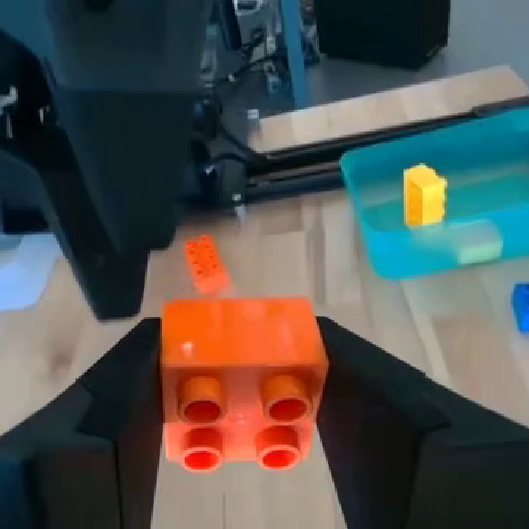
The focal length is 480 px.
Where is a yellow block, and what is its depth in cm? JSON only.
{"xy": [425, 194], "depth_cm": 41.5}
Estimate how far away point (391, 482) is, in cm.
6.9
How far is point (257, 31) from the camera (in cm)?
227.9
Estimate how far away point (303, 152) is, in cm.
59.0
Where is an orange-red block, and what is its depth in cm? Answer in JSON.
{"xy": [240, 378], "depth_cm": 9.1}
